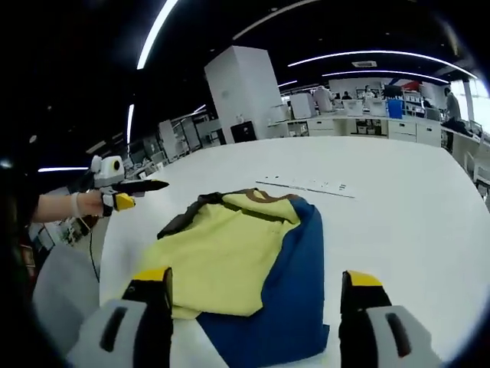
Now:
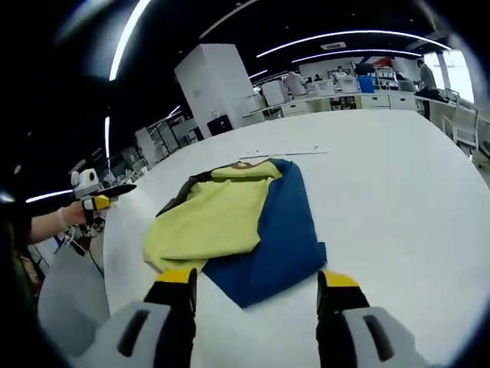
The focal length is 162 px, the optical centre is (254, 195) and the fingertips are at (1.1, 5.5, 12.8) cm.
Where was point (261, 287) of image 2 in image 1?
[257, 360]
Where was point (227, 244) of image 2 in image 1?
[225, 298]
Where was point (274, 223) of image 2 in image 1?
[281, 289]
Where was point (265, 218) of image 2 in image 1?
[272, 280]
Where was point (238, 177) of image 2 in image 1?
[251, 210]
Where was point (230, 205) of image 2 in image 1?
[237, 245]
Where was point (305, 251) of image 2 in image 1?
[308, 332]
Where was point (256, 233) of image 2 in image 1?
[259, 296]
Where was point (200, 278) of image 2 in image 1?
[193, 325]
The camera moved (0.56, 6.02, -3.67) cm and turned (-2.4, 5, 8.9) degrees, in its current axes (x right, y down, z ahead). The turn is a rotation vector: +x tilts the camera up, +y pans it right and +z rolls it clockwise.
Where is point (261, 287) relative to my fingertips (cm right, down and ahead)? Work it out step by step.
In image 1: (257, 360)
Lens distortion: too large to triangulate
Depth by eye ≈ 13.7 cm
Right of the camera ≈ 0.7 cm
Down from the camera ≈ 8.8 cm
Offset = (right, down, depth) − fingertips = (0.7, 8.8, 13.7) − (1.1, 5.5, 12.8) = (-0.4, 3.3, 0.9) cm
Is that point where the fingertips would close? no
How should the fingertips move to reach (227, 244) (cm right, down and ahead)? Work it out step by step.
In image 1: (225, 298)
Lens distortion: too large to triangulate
Depth by eye ≈ 20.5 cm
Right of the camera ≈ -3.6 cm
Down from the camera ≈ 6.4 cm
Offset = (right, down, depth) − fingertips = (-3.6, 6.4, 20.5) − (1.1, 5.5, 12.8) = (-4.7, 0.9, 7.7) cm
Is that point where the fingertips would close? no
